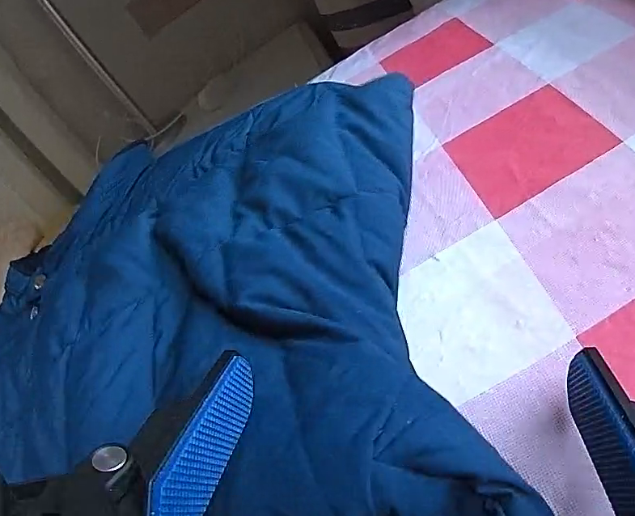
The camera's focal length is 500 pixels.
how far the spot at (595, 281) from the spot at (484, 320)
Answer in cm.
approx. 3.6 cm
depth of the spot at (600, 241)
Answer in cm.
approx. 13.8 cm
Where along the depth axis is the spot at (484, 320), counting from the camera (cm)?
approx. 14.8 cm
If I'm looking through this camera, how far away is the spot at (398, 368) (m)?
approx. 0.117 m
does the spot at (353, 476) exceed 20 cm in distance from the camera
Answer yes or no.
no
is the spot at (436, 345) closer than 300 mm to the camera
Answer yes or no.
yes
